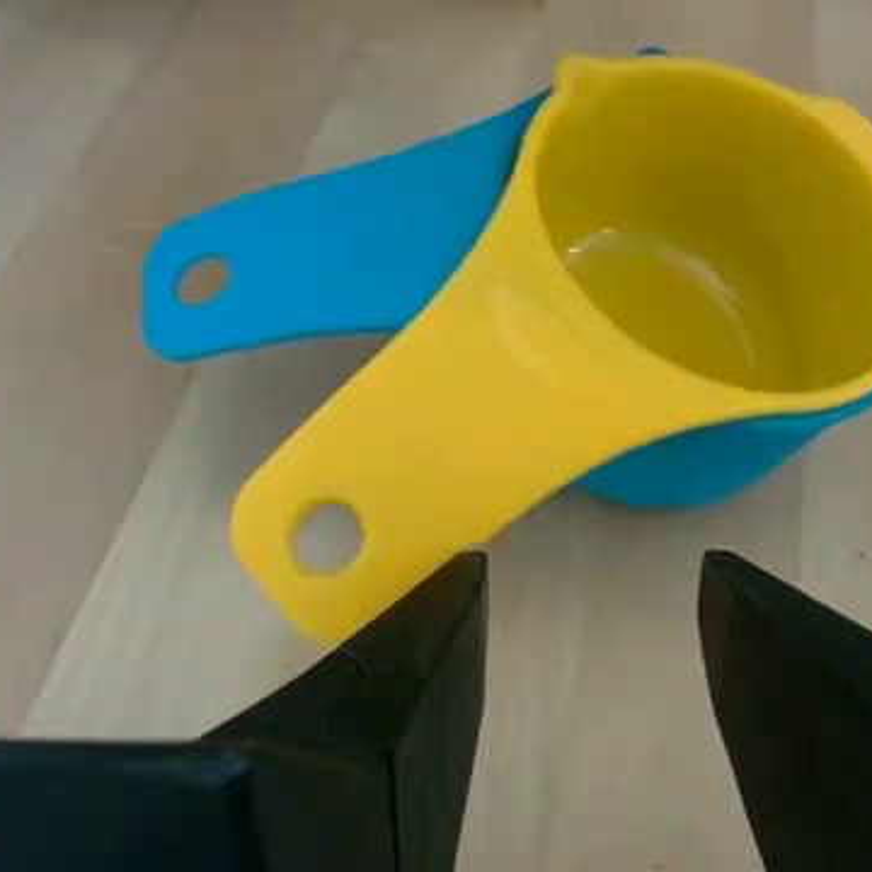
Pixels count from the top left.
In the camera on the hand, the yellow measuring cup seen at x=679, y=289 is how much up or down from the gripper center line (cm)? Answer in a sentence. I'd say 2.7 cm up.
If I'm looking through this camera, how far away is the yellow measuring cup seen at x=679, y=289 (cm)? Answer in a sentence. That's 18.0 cm.
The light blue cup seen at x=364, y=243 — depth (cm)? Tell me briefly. 13.2 cm from the camera.
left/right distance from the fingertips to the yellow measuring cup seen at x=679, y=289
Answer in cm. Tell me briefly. Probably 2.6 cm to the right.
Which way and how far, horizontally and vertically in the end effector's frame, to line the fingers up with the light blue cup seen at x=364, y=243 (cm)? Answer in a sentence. Shift 3.6 cm to the left and 4.2 cm up.
